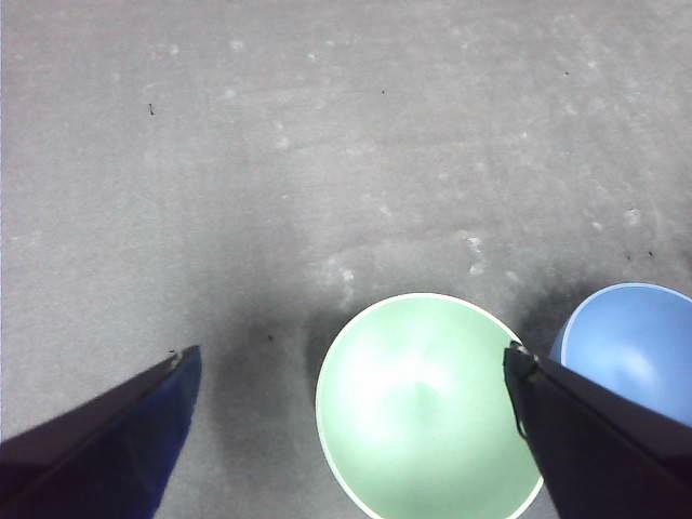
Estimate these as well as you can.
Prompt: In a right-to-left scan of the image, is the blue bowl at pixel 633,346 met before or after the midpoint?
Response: Before.

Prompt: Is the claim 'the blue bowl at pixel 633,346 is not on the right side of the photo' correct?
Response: No.

